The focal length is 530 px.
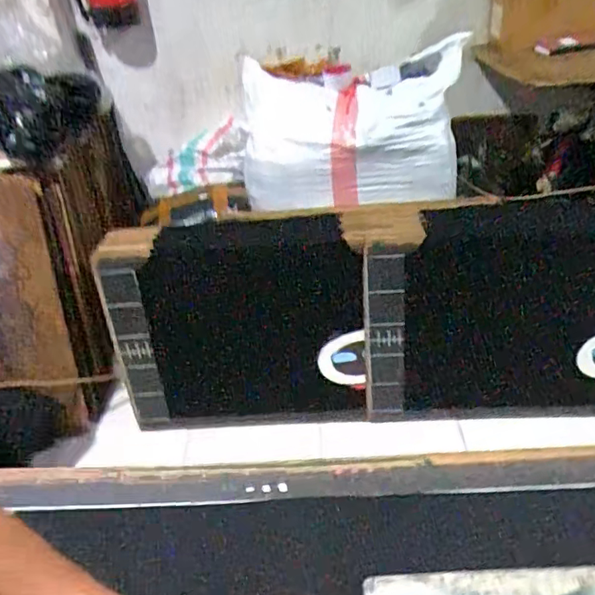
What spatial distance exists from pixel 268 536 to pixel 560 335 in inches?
47.77

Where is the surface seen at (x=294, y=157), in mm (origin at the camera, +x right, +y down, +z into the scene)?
(-8, -385, 1464)

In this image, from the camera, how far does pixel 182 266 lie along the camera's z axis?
147.8 cm

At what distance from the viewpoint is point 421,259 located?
4.588 feet

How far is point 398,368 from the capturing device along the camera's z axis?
1563 millimetres

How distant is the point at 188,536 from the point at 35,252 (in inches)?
48.29

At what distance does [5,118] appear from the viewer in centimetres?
149.3

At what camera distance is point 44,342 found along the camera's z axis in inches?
64.06

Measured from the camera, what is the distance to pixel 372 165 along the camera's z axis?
141.3cm

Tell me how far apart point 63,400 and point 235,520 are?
130.0cm

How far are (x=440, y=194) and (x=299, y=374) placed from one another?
2.154ft

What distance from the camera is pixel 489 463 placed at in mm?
560

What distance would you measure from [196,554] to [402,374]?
1107 mm

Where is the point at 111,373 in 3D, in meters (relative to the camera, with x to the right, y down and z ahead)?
(-0.585, 0.240, 1.685)

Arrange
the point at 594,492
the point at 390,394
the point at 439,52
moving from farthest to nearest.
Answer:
the point at 390,394 → the point at 439,52 → the point at 594,492

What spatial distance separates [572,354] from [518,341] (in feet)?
0.485

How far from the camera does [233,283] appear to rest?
1.504m

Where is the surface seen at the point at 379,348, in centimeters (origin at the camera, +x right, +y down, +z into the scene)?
(23.5, 14.7, 153.1)

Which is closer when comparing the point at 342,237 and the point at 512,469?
the point at 512,469

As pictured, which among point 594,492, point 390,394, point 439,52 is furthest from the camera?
point 390,394

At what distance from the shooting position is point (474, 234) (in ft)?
4.478

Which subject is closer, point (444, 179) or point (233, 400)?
point (444, 179)

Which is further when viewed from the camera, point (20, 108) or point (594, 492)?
point (20, 108)
